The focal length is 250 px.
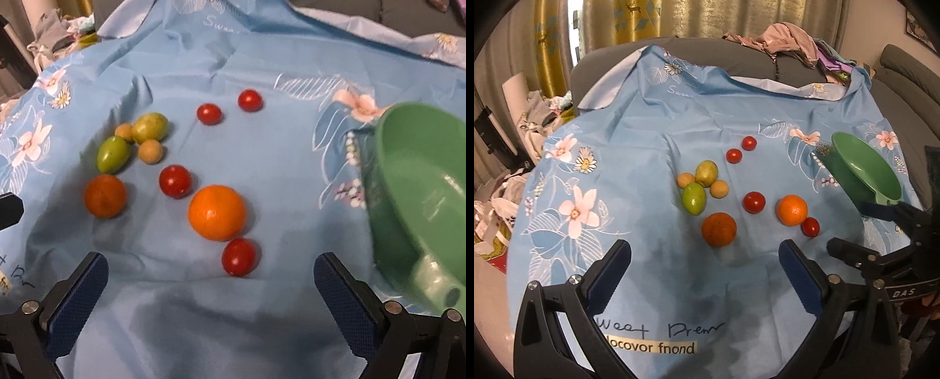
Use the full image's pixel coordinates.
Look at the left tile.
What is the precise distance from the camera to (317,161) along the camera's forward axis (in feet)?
0.84

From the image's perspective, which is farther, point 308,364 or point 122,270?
point 122,270

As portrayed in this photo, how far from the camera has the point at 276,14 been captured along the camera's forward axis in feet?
1.46

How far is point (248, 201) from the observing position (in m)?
0.23

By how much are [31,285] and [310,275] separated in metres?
0.23

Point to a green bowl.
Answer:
(449,202)

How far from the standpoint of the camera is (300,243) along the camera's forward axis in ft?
0.66

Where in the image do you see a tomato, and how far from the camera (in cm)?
(239, 257), 17.7 cm

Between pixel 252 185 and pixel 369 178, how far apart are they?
10.8 cm

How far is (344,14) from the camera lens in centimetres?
42.6

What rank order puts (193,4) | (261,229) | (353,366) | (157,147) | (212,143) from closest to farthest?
(353,366)
(261,229)
(157,147)
(212,143)
(193,4)

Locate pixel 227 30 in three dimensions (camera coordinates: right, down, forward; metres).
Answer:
(-0.004, -0.354, 0.484)

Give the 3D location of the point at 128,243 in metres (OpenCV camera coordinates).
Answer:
(-0.091, 0.048, 0.205)

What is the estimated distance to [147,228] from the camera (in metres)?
0.21

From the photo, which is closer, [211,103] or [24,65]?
[211,103]

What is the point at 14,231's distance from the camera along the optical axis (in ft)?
0.66

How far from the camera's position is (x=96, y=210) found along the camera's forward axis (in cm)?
20.2

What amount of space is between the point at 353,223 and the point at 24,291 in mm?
275
